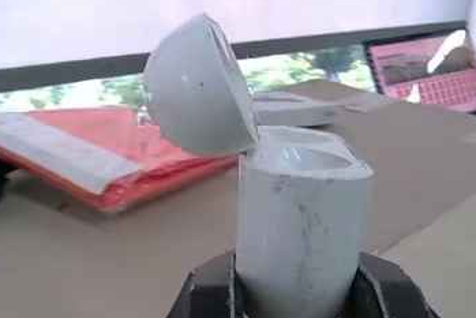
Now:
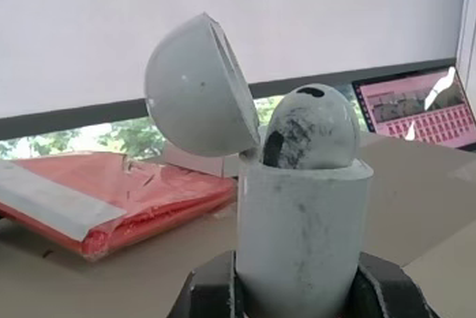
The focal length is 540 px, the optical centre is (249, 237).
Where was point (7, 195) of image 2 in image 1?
[22, 147]
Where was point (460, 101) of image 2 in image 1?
[470, 65]
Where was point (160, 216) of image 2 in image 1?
[176, 172]
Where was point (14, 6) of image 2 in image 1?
out of view
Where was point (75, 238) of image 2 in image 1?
[93, 191]
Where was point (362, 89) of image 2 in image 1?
[372, 50]
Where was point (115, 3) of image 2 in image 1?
out of view
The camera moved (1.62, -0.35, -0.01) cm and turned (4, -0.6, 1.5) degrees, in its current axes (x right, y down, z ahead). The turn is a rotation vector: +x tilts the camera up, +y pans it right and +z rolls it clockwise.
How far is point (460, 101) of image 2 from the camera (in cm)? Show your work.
Match in image 1: (470, 65)
Lens distortion: small
Corrected for the turn = (470, 65) rotated by (-4, 0.6, -1.5) degrees = (468, 99)
Disparity in x = 468 − 460 = 8 px, too small to triangulate
Depth by eye ≈ 113.7 cm
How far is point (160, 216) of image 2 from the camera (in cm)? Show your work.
Match in image 1: (176, 172)
Lens distortion: small
Corrected for the turn = (176, 172) rotated by (-4, 0.6, -1.5) degrees = (181, 212)
Disparity in x = 181 − 160 = 21 px
Pixels from centre = 181 − 249 = -68 px
Depth = (focal length × move right − pixels from centre × move ahead) / disparity = (540 × 1.62 − (-68) × (-0.01)) / 21 = (874.8 − 0.68) / 21 = 874.12 / 21 = 41.6 cm
